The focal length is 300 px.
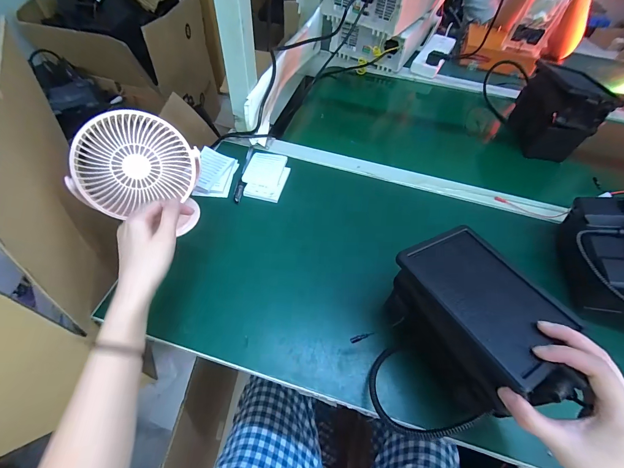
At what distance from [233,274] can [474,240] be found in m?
0.329

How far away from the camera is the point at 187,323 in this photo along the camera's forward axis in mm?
387

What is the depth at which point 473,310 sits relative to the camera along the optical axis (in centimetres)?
30.4

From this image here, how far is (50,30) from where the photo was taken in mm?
1090

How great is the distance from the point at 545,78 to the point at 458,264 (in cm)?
56.3

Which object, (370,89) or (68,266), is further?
(370,89)

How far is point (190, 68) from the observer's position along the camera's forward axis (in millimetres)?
1446

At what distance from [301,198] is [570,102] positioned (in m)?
0.541

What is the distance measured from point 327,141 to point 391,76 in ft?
0.829

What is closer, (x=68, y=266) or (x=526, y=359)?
(x=526, y=359)

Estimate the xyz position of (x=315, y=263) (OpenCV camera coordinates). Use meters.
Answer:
(0.006, 0.046, 0.481)

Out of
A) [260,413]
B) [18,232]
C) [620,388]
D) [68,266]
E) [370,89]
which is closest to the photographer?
[620,388]

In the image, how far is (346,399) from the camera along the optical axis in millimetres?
374

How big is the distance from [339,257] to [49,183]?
1.399ft

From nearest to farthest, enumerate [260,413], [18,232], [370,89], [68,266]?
[18,232] → [68,266] → [260,413] → [370,89]

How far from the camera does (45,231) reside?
36.9 cm

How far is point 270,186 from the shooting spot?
0.550 meters

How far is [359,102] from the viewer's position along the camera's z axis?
880 mm

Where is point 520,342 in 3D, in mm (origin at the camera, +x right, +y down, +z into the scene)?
(196, 102, 284)

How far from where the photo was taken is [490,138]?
2.580 ft

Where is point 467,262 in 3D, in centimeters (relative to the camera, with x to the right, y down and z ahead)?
(17.6, 3.2, 34.0)

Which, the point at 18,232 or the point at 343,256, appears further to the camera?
the point at 343,256

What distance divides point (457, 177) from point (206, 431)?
92.4cm
